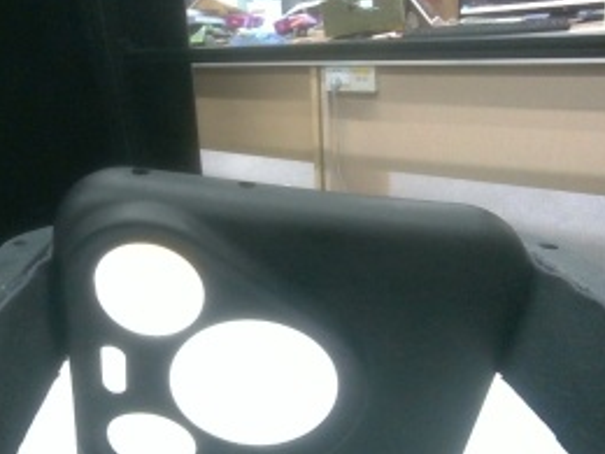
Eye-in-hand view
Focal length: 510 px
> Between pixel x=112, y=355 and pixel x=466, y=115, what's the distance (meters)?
1.601 meters
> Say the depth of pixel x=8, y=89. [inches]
47.1 inches
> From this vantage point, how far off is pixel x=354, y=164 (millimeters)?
1787 millimeters
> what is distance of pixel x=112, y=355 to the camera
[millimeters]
82 millimeters
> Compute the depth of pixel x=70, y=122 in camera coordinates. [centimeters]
139.8 centimeters
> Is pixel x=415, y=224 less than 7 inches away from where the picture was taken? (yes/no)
yes
